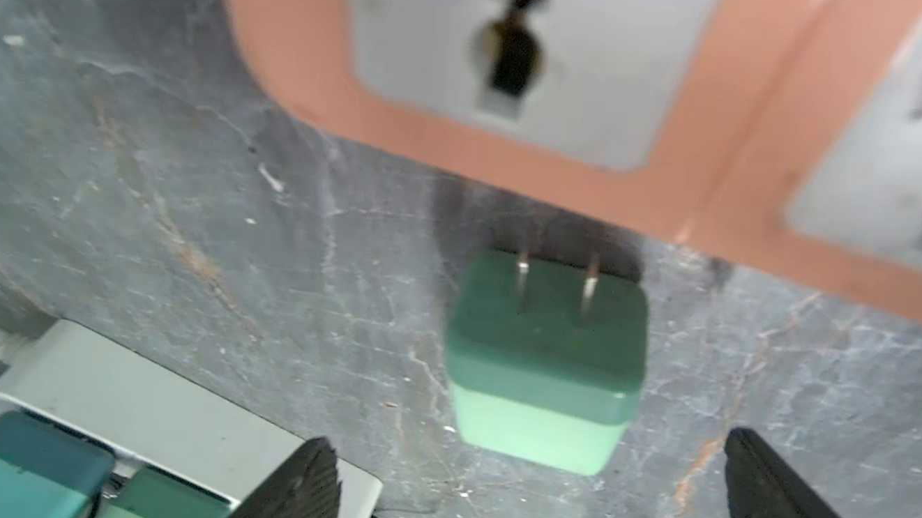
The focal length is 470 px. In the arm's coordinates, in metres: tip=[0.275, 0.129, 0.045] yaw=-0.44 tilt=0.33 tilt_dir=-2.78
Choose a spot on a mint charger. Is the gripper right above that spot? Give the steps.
Mint charger: at (547, 364)
Spot straight below the gripper: (540, 429)
Error right in the image ≈ 0.001 m
Error up in the image ≈ 0.019 m
Image right, in the arm's axes = (cos(yaw), sin(yaw)) = (cos(-0.44), sin(-0.44)) = (0.905, -0.426)
Image up, in the arm's axes = (-sin(yaw), cos(yaw)) = (0.426, 0.905)
Move = error right × image right + error up × image up = 0.001 × (0.905, -0.426) + 0.019 × (0.426, 0.905) = (0.009, 0.017) m
Target = tip + move = (0.275, 0.129) + (0.009, 0.017) = (0.284, 0.146) m
Distance to move = √(0.009² + 0.017²) = 0.019 m
Lined up (within 0.02 m)? 0.019 < 0.02, so yes
